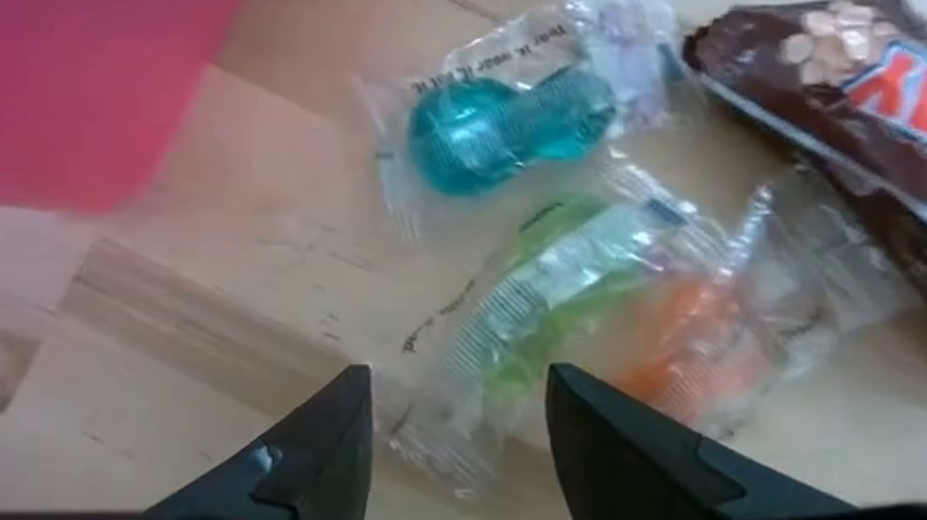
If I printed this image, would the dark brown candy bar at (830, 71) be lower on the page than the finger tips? No
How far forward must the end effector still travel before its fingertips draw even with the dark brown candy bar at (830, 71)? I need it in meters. Around 0.02m
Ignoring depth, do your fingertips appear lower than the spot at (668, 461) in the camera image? No
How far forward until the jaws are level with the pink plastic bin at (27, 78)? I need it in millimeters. Around 44mm
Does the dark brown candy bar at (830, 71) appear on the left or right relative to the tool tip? Right
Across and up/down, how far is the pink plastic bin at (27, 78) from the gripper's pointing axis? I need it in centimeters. 10cm to the left and 6cm up
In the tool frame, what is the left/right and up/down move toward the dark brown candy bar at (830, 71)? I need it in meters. 0.07m to the right and 0.06m up
